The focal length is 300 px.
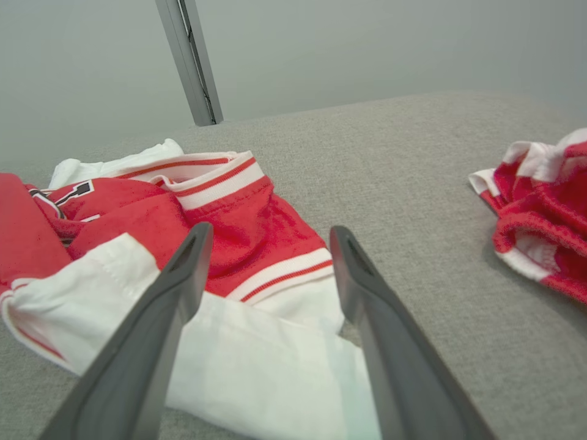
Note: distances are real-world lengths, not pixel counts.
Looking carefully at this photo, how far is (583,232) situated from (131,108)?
699mm

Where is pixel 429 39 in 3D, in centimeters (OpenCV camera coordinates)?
(25.2, -33.6, 56.0)

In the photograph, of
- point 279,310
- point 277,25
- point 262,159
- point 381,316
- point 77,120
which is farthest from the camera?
point 77,120

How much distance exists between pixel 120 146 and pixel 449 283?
35.7cm

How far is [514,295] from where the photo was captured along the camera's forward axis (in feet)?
0.48

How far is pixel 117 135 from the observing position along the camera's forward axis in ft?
2.06

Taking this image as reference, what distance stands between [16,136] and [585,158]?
90.1 centimetres

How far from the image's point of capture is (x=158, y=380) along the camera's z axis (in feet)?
0.20

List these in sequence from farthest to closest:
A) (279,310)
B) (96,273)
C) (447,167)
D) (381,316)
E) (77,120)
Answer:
(77,120), (447,167), (279,310), (96,273), (381,316)

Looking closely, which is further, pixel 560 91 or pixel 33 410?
pixel 560 91

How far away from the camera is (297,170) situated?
240 millimetres

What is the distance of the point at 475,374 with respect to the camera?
12.4 cm

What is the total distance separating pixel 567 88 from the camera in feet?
2.08

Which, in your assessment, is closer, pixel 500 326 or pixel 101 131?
pixel 500 326

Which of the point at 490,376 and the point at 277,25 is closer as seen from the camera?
the point at 490,376

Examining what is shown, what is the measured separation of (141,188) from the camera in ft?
0.57

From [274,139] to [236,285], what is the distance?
0.596ft

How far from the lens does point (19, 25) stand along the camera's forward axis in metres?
0.48

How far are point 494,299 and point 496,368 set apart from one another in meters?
0.03

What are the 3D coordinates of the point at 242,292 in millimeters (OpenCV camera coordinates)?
(-24, 34, 141)

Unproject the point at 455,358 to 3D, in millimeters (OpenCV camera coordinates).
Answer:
(68, 58, 129)

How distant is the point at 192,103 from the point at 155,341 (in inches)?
24.92

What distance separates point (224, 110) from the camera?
0.63 meters
